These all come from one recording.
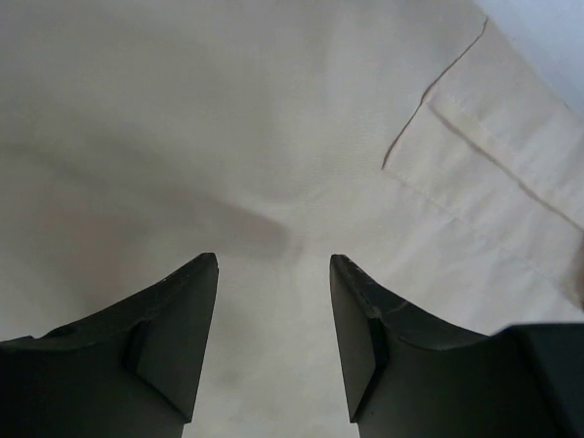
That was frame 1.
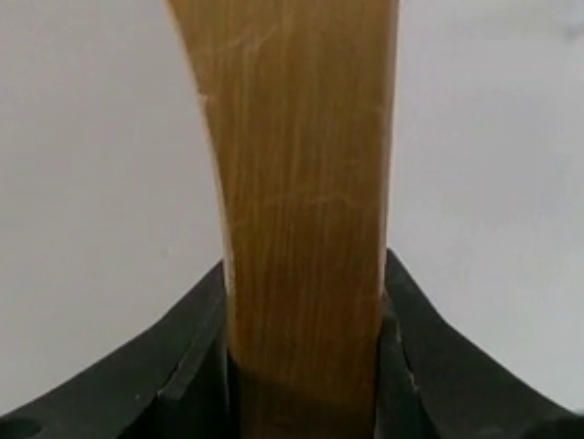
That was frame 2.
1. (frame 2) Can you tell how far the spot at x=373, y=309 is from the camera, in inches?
4.0
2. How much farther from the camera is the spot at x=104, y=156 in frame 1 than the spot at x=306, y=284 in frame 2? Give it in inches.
2.0
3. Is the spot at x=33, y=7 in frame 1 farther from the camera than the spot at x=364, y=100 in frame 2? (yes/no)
Yes
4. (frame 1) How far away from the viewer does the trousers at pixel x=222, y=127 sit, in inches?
6.3
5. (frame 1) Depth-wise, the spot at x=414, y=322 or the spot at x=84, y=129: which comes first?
spot at x=414, y=322
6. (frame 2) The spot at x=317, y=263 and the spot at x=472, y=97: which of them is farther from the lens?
spot at x=472, y=97
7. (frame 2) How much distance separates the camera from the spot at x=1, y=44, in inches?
30.0
